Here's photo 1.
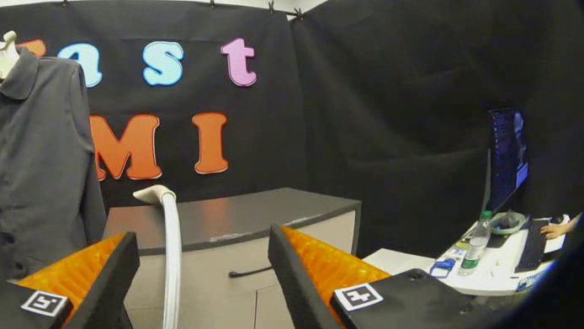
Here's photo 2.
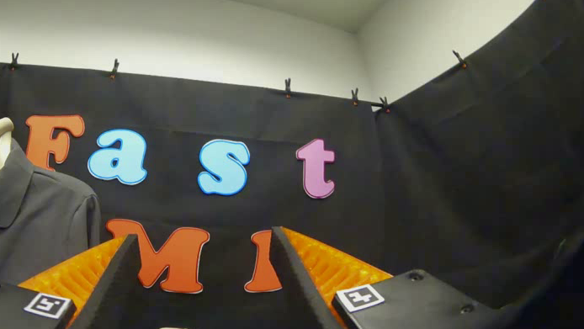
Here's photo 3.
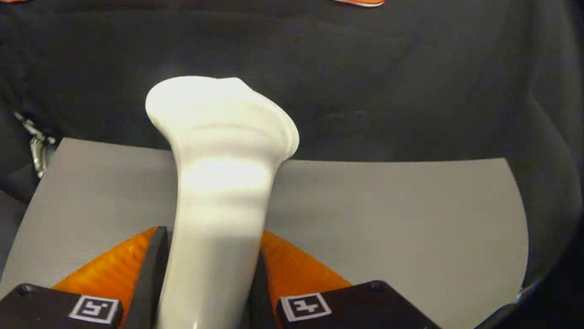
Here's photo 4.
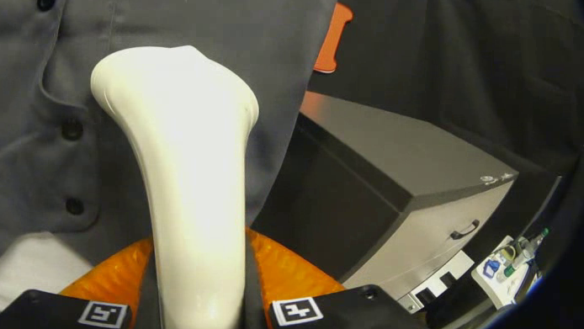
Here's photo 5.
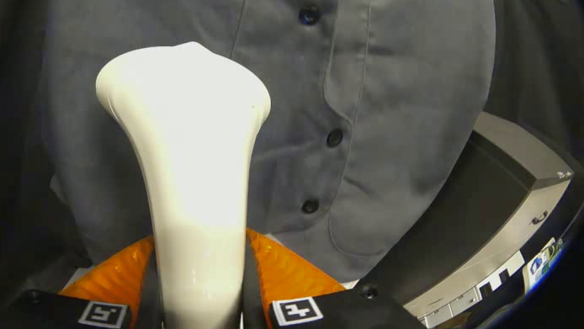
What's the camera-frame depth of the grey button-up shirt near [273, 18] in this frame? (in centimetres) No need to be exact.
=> 18 cm
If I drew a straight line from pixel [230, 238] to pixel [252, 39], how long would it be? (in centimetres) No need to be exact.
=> 16 cm
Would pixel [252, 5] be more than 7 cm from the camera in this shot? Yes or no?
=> yes
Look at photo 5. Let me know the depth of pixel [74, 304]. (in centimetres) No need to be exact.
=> 6 cm
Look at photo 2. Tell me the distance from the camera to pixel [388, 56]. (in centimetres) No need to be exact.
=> 217 cm
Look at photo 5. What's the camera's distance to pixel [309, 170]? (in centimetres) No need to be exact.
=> 24 cm
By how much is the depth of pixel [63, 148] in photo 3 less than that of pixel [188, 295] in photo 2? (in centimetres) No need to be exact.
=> 73 cm
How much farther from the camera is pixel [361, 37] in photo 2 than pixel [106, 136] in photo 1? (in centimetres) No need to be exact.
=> 149 cm
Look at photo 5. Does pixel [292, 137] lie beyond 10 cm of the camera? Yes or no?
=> yes
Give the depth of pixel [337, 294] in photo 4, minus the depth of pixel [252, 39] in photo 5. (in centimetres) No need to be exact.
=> -10 cm
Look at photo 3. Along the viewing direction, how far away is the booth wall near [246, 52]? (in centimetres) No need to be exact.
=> 65 cm
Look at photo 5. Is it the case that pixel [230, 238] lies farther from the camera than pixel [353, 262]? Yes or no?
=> no
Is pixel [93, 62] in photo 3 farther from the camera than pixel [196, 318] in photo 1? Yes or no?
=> yes
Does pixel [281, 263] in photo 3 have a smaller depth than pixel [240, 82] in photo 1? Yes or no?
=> yes
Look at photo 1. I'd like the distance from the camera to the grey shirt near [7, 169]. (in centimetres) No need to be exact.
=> 33 cm
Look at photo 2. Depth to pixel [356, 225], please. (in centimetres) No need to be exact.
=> 127 cm
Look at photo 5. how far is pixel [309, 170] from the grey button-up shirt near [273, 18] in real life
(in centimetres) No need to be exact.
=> 14 cm
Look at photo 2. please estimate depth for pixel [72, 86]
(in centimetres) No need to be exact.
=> 91 cm
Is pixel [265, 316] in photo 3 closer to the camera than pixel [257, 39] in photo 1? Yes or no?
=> yes
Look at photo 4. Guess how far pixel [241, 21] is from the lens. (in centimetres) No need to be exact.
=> 18 cm
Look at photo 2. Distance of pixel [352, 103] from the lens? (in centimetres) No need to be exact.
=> 151 cm
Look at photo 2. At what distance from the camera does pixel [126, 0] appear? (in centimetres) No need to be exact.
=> 160 cm
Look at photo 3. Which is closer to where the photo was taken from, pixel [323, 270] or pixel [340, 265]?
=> pixel [323, 270]
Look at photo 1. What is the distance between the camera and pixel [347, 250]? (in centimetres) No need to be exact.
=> 68 cm
